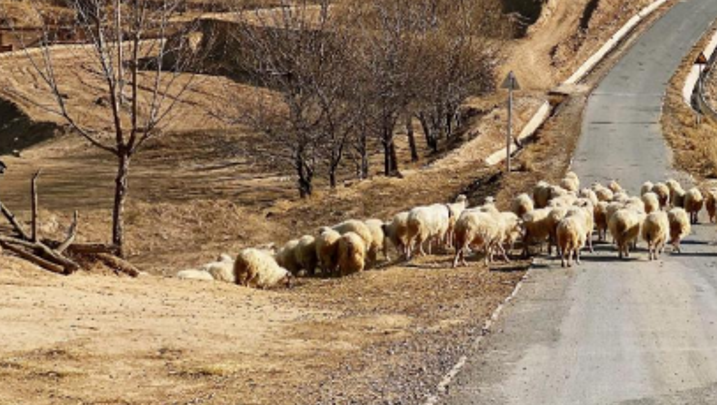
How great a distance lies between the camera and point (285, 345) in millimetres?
11982

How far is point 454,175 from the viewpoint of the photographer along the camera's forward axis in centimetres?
3304

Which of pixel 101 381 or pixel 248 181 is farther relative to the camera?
pixel 248 181

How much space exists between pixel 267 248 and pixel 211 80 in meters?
37.3

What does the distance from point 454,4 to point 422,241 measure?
92.2 feet

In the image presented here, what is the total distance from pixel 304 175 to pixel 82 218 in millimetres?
11199

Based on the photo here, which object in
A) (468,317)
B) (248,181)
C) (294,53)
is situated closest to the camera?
(468,317)

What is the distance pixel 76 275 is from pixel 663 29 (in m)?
52.6

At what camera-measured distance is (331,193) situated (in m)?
31.9

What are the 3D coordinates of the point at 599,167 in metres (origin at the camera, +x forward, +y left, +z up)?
(33.17, -6.77, 0.99)

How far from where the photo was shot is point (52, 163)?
4854 centimetres

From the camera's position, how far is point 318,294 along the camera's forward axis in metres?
16.9

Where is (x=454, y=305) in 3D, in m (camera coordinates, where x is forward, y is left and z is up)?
(15.18, -1.22, -1.30)

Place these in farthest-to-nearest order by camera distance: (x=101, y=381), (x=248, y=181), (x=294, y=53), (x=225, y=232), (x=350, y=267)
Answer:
(x=248, y=181), (x=294, y=53), (x=225, y=232), (x=350, y=267), (x=101, y=381)

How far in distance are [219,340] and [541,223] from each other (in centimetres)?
896

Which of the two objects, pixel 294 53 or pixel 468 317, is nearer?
pixel 468 317

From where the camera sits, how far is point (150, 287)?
49.3 ft

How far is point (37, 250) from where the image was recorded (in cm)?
1475

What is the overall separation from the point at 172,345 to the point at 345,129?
27.0m

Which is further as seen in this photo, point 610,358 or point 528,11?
point 528,11

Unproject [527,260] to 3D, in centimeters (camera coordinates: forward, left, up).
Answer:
(1930, -274, -95)

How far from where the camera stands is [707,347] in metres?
12.1

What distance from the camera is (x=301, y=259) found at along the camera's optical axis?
1993 centimetres
